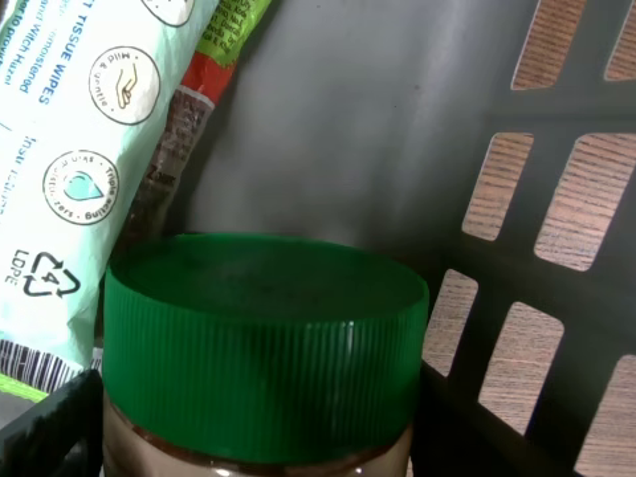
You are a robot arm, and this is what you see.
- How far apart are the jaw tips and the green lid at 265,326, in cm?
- about 3.8 cm
